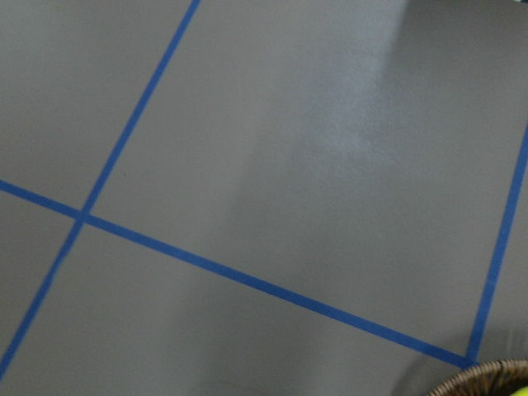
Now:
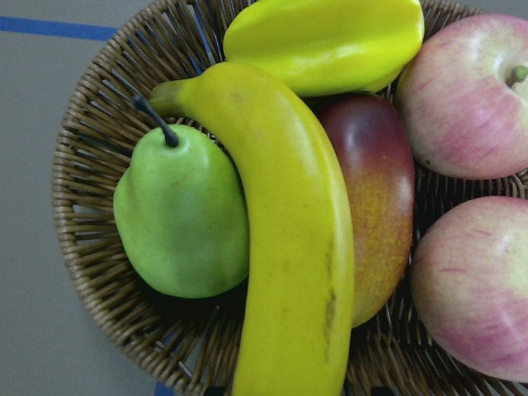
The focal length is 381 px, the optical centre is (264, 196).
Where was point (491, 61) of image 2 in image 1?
out of view
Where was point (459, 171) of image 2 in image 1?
out of view
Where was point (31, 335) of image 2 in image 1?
out of view
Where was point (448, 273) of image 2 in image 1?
out of view
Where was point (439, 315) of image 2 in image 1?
out of view
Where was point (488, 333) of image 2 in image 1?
out of view
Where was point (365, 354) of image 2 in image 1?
out of view
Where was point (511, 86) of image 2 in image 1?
out of view
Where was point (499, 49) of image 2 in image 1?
out of view
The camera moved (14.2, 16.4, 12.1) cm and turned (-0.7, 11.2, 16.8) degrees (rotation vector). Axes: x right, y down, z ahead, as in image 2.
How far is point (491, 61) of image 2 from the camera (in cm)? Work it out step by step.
Match in image 1: out of view, so can't triangulate
Depth by eye ≈ 17.4 cm
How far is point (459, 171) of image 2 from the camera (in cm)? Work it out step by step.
Match in image 1: out of view, so can't triangulate
Depth by eye ≈ 19.5 cm
